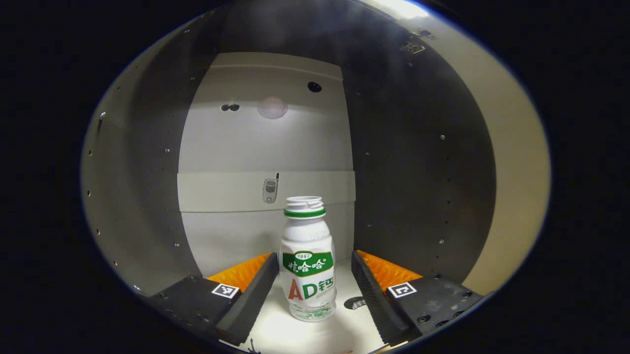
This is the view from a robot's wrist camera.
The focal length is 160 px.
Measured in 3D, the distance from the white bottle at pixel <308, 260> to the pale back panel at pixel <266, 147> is 22.1 cm.
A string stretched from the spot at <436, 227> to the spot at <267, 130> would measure 32.8 cm.
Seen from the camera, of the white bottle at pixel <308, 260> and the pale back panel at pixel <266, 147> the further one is the pale back panel.
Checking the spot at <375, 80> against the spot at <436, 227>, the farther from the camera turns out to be the spot at <375, 80>.
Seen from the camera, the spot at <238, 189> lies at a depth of 24.4 cm.
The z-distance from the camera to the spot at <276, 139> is 27.6 cm.
